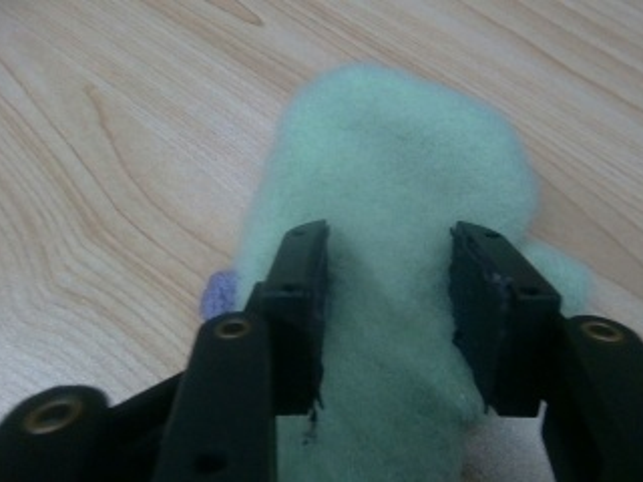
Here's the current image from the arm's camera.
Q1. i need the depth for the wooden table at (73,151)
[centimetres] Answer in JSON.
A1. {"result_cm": 13.9}

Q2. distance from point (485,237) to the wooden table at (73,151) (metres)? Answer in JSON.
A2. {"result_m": 0.126}

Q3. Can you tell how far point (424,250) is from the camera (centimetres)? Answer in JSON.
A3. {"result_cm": 8.8}

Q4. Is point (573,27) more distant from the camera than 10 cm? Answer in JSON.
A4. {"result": true}

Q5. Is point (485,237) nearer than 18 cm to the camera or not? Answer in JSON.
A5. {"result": true}

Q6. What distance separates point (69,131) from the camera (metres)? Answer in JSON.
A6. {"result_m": 0.142}

